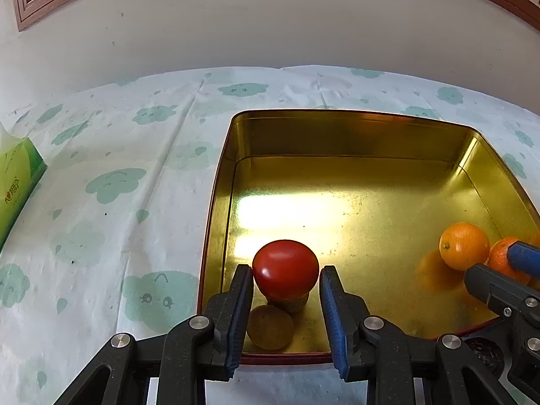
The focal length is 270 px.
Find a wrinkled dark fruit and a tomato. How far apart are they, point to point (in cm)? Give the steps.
Wrinkled dark fruit: at (487, 350), depth ≈ 10.7 cm
Tomato: at (284, 266), depth ≈ 11.0 cm
Gap in the image plane ≈ 13.8 cm
Depth gap = 11.0 − 10.7 = 0.3 cm
Straight-line distance = √(gap in the image plane² + depth gap²) = √(13.8² + 0.3²) = 13.8 cm
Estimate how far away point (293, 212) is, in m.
0.198
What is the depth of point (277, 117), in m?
0.206
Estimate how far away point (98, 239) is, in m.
0.174
